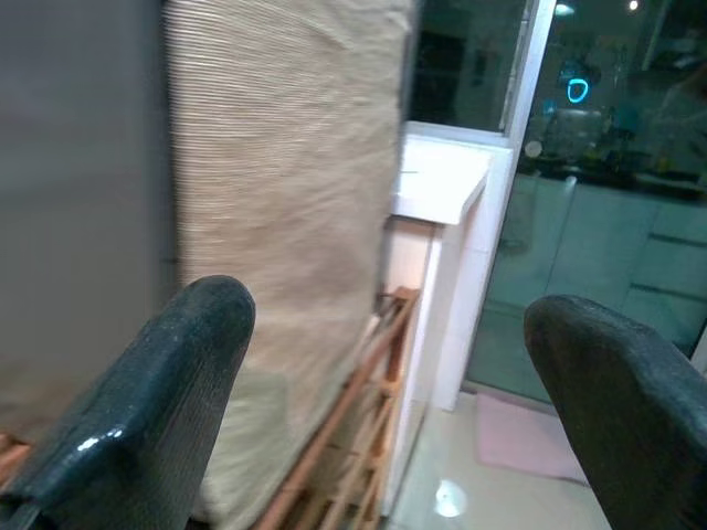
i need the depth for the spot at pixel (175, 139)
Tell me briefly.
It's roughly 21.7 cm from the lens.
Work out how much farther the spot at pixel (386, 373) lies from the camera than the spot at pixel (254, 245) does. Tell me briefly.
Around 52.3 cm deeper.
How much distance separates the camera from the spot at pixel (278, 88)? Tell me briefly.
Around 24.6 cm.
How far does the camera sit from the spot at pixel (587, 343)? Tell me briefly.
7.9 cm, roughly.
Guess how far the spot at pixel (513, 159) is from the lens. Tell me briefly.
It's 105.8 cm away.
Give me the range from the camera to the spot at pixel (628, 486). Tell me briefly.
That's 6.9 cm.
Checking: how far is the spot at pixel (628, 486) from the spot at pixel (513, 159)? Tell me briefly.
It comes to 108.1 cm.
